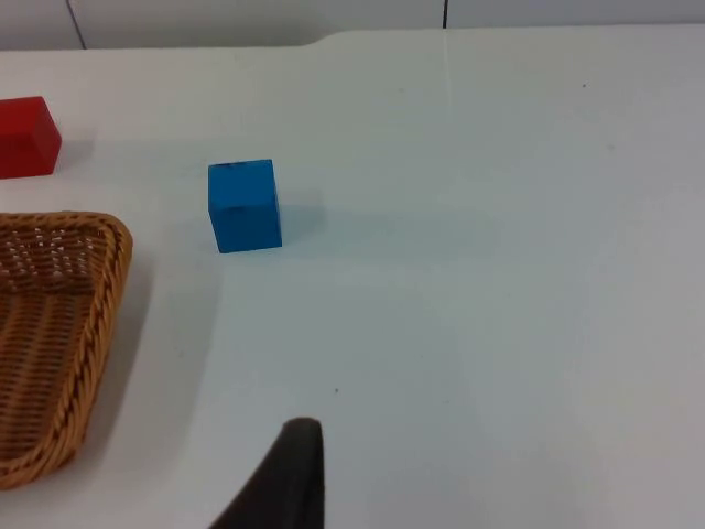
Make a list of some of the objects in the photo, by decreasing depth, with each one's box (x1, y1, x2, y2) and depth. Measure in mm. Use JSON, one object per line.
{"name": "red block", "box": [0, 97, 62, 179], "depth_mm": 564}
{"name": "blue cube", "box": [208, 160, 282, 253], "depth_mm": 494}
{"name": "brown wicker basket", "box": [0, 213, 132, 489], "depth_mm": 480}

